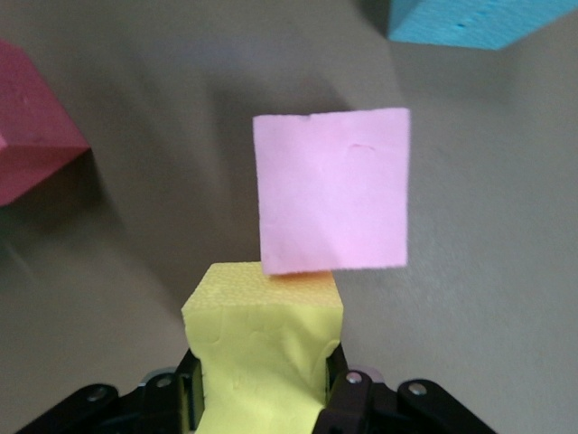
After a horizontal flip of the picture, would the pale pink block at 331,169 sit further to the left or right than the cyan block at 489,24? -> Right
In a horizontally flipped copy of this photo, which side would the yellow block at 264,334 be on compared with the cyan block at 489,24, right or left? -> Right
